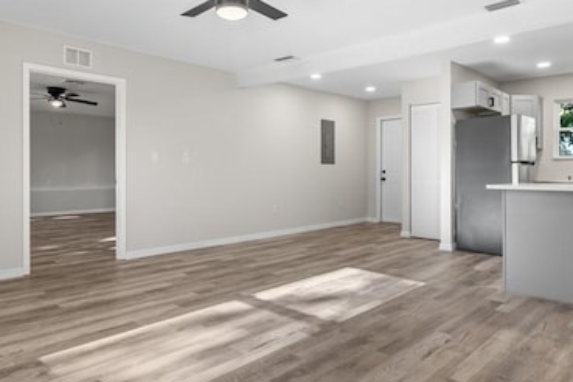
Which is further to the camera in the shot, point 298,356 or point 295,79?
point 295,79

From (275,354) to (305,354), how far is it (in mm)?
178

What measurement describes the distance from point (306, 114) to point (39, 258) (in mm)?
4908

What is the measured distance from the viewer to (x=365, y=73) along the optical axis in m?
6.40

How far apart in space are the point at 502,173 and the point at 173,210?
4.47 meters

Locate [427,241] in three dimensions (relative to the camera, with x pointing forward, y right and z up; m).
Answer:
(6.66, 2.24, -0.78)

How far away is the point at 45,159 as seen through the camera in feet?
34.2

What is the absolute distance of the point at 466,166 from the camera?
5791 mm

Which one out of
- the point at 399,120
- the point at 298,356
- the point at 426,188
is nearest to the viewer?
the point at 298,356

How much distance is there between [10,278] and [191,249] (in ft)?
7.43

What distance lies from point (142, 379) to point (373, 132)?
24.9 feet

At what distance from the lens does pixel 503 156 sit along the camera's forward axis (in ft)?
17.9

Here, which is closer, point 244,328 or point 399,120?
point 244,328

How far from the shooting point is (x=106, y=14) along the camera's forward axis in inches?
166

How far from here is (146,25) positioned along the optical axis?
4.52m

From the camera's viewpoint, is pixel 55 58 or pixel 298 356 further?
pixel 55 58

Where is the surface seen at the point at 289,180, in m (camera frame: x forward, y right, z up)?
(7.65, 0.06, 0.20)

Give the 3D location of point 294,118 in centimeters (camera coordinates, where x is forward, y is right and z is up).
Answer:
(768, 15, 134)

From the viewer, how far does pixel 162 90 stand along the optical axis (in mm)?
5765

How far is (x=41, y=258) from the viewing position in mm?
5432

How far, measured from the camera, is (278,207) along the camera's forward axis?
24.5 feet

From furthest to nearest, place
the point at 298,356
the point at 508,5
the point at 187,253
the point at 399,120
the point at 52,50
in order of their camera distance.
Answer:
the point at 399,120
the point at 187,253
the point at 52,50
the point at 508,5
the point at 298,356

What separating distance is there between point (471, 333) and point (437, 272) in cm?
174
